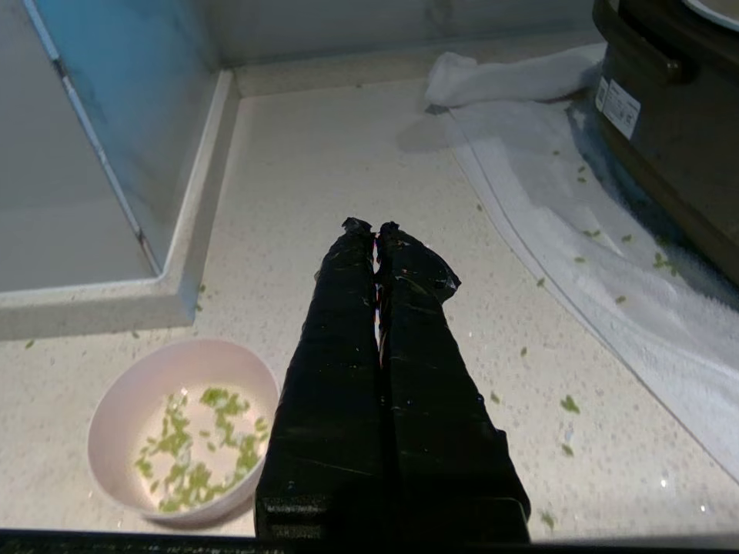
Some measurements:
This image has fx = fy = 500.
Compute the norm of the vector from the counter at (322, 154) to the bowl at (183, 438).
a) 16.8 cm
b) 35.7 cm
b
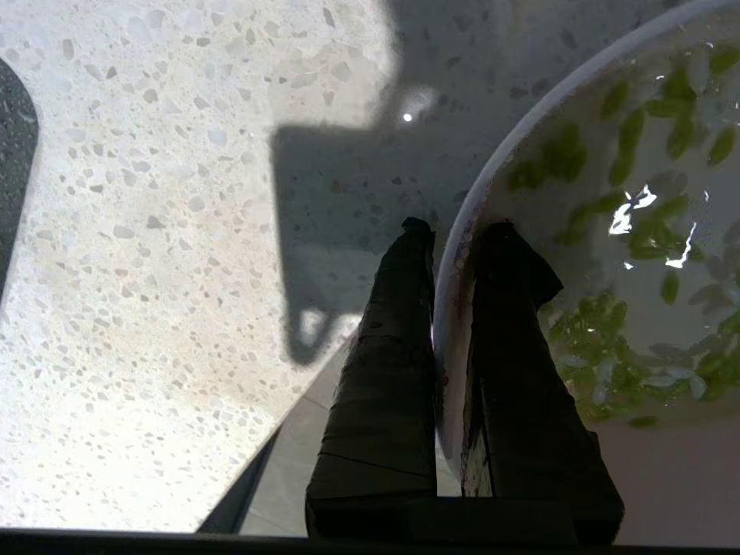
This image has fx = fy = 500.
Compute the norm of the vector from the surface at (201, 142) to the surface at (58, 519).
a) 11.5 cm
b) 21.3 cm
b
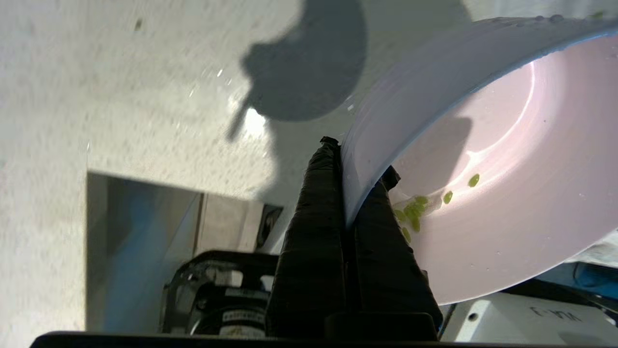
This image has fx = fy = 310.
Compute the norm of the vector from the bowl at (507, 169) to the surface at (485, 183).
1.3 cm
